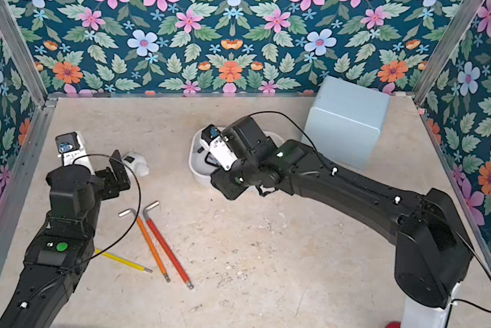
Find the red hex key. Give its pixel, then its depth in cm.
(146, 211), 97.7 cm
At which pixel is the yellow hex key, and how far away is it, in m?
(124, 262), 0.898 m
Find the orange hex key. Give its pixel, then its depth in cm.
(150, 242), 92.7 cm
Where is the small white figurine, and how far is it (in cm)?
(139, 166), 101.8 cm
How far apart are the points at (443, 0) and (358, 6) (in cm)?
21.5
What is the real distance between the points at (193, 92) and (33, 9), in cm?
50.3
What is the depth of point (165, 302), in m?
0.849
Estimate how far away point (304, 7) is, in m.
1.038
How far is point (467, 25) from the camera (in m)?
1.040
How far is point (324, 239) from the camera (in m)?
0.935
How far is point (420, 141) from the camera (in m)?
1.130
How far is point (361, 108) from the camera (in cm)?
98.7
